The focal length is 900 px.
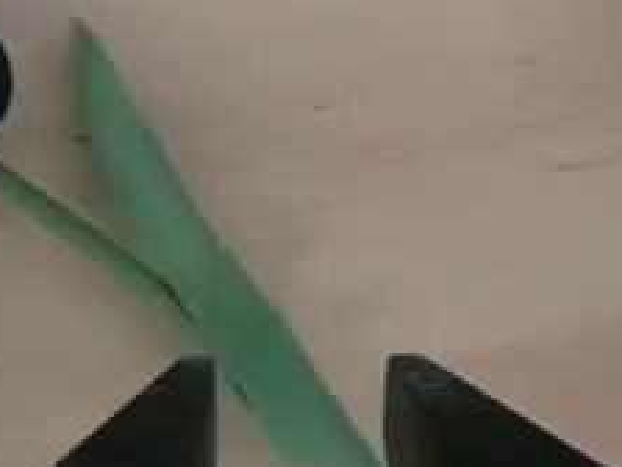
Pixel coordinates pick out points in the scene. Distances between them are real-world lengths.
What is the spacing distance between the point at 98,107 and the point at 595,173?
11.1cm

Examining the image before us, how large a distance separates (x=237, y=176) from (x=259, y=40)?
26 millimetres

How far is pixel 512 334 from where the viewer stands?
203mm

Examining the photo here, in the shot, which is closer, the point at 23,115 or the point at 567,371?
the point at 23,115

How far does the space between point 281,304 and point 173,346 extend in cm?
2.3

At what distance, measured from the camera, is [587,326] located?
0.691ft

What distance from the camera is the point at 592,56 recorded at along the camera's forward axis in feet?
0.65

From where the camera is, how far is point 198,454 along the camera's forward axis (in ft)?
0.28

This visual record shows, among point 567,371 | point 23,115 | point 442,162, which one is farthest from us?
point 567,371

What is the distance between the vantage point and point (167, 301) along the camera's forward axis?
0.17 metres

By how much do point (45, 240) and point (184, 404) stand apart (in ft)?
0.26

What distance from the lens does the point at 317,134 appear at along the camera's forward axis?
17.6 centimetres

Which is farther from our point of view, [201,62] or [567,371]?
[567,371]

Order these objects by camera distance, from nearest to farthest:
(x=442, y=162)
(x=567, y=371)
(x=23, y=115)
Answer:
(x=23, y=115), (x=442, y=162), (x=567, y=371)

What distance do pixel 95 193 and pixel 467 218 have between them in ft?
0.26

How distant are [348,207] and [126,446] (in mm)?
109

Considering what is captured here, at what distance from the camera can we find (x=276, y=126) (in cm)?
17.3

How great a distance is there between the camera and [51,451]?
0.540 ft

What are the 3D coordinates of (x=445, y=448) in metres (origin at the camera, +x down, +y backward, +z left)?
(0.020, -0.084, -0.012)

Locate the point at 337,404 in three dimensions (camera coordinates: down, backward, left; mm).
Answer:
(32, -173, -4)

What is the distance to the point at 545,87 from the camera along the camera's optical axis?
0.642 ft

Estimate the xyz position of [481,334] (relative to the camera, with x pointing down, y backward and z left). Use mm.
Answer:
(22, -200, -36)
